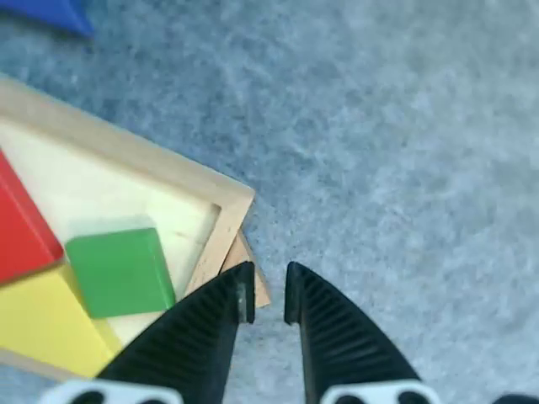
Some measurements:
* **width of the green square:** 35 millimetres.
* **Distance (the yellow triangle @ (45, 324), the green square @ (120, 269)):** 44 millimetres.
